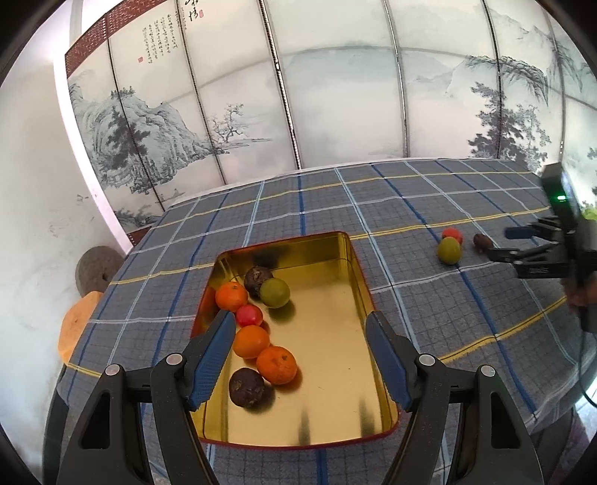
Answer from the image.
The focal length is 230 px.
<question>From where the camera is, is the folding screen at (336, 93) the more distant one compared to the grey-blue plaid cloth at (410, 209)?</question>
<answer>Yes.</answer>
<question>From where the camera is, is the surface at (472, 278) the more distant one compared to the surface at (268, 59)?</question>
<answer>No.</answer>
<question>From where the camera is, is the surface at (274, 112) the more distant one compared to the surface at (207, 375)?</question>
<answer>Yes.</answer>
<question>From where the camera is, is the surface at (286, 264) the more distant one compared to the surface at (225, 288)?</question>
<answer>Yes.</answer>
